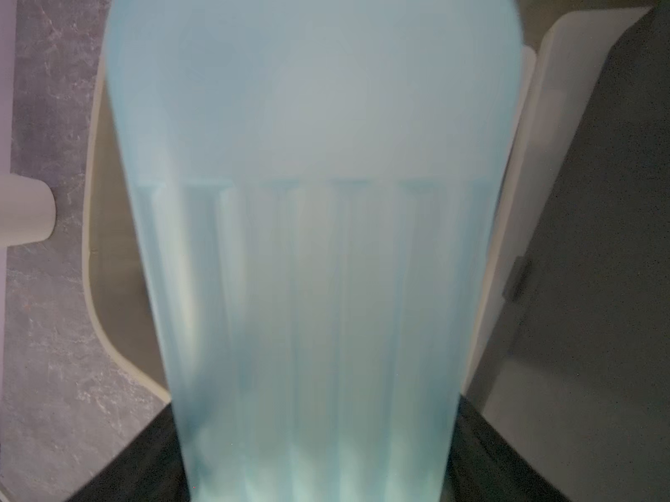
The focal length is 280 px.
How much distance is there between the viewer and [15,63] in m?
0.288

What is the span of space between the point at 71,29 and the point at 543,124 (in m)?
0.405

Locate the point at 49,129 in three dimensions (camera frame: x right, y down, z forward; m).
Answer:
(-0.309, -0.122, 0.277)

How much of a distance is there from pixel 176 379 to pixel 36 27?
43.1 cm

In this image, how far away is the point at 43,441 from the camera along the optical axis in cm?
33.4

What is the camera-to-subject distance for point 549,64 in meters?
0.140

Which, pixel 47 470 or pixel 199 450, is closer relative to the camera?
pixel 199 450

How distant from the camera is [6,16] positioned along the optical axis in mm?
315

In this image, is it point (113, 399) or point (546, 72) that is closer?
point (546, 72)

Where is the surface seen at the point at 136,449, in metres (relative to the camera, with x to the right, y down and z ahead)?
(-0.047, 0.044, 0.064)

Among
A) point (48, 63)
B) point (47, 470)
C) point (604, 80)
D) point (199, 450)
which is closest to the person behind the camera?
point (199, 450)

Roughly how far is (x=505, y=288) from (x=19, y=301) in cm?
51.9

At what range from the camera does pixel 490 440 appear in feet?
0.237

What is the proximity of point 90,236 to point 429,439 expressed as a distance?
20.8 cm

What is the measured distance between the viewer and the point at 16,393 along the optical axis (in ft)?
1.139

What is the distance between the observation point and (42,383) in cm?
32.4

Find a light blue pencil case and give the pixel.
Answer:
(310, 218)

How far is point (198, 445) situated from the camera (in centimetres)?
6.3
